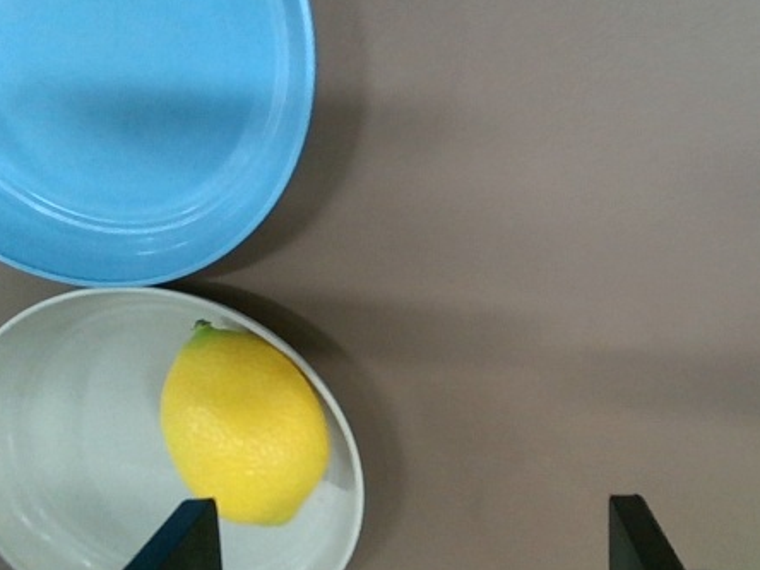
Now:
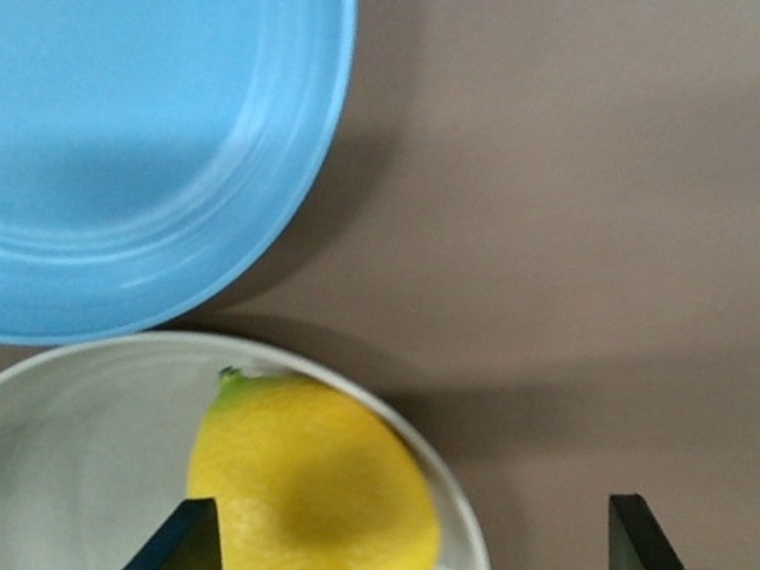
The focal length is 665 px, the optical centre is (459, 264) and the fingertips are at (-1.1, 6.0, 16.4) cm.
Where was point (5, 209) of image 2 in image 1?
[65, 185]
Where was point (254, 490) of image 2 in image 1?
[204, 402]
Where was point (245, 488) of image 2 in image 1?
[199, 400]
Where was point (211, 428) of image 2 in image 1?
[183, 358]
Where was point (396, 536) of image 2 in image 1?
[294, 450]
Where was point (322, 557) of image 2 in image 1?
[242, 452]
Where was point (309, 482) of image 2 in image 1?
[241, 403]
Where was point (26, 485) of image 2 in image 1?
[48, 384]
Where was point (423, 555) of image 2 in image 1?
[312, 466]
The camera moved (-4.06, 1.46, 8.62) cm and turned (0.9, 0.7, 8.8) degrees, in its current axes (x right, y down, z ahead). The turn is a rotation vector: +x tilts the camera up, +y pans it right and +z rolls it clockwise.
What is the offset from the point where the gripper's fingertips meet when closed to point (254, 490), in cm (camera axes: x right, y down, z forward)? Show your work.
Match in image 1: (204, 402)
Lens distortion: small
Without the rotation = (204, 402) rotated by (-0.9, -0.7, -8.8) degrees = (219, 452)
Parallax in y = 452 − 490 = -38 px
Pixels from centre = 452 − 264 = 188 px
Depth = (focal length × move down − pixels from centre × move ahead) ÷ parallax = (665 × 1.46 − 188 × 8.62) ÷ (-38) = (970.9 − 1620.56) ÷ (-38) = -649.66 ÷ (-38) = 17.1 cm
Right of the camera = (x − centre x) × depth ÷ focal length = (254 − 459) × 17.1 ÷ 665 = -5.3 cm
Down from the camera = (y − centre y) × depth ÷ focal length = (490 − 264) × 17.1 ÷ 665 = 5.8 cm
Offset = (right, down, depth) − fingertips = (-5.3, 5.8, 17.1) − (-1.1, 6.0, 16.4) = (-4.2, -0.2, 0.7) cm
Between the fingers? maybe
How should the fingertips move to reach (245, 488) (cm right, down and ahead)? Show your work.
Match in image 1: (199, 400)
Lens distortion: small
Without the rotation = (199, 400) rotated by (-0.9, -0.7, -8.8) degrees = (214, 451)
Parallax in y = 451 − 488 = -37 px
Pixels from centre = 451 − 264 = 187 px
Depth = (focal length × move down − pixels from centre × move ahead) ÷ parallax = (665 × 1.46 − 187 × 8.62) ÷ (-37) = (970.9 − 1611.94) ÷ (-37) = -641.04 ÷ (-37) = 17.3 cm
Right of the camera = (x − centre x) × depth ÷ focal length = (245 − 459) × 17.3 ÷ 665 = -5.6 cm
Down from the camera = (y − centre y) × depth ÷ focal length = (488 − 264) × 17.3 ÷ 665 = 5.8 cm
Offset = (right, down, depth) − fingertips = (-5.6, 5.8, 17.3) − (-1.1, 6.0, 16.4) = (-4.5, -0.2, 0.9) cm
Between the fingers? maybe
